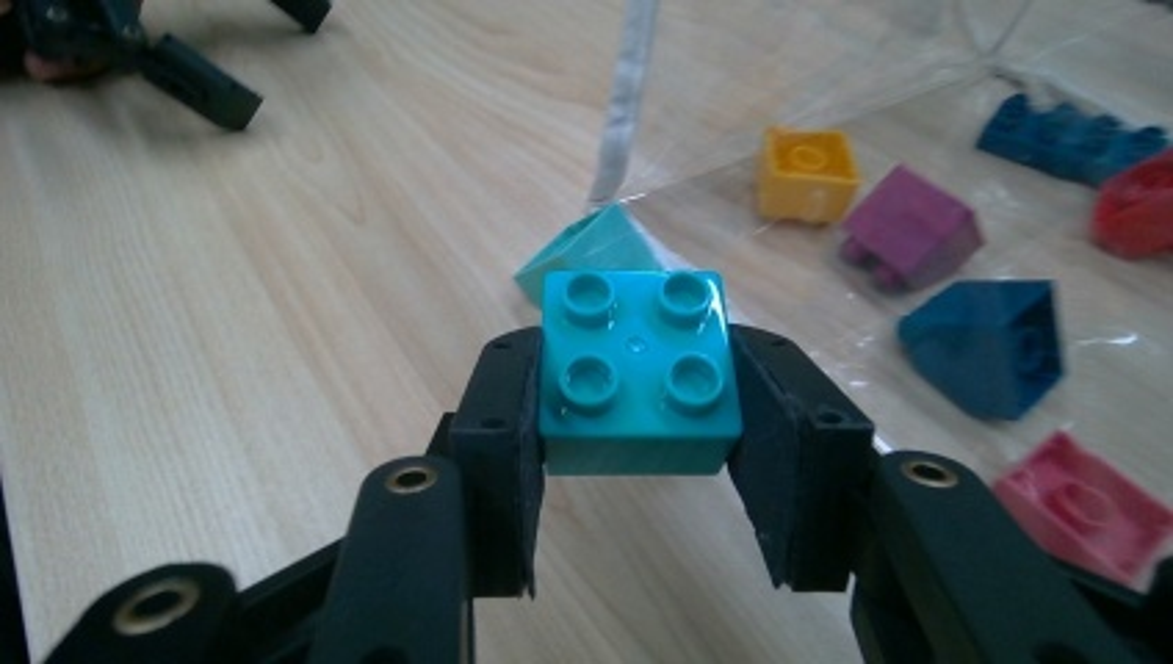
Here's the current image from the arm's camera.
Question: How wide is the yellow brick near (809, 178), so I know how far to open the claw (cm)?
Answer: It measures about 3.5 cm.

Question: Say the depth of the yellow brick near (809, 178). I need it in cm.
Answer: The yellow brick near (809, 178) sits about 21.7 cm away.

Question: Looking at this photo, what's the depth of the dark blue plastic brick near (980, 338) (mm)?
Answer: 180 mm, roughly.

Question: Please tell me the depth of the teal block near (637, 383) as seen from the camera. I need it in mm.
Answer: Around 96 mm.

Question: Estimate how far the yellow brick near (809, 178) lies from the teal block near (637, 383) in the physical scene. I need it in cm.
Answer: About 15.5 cm.

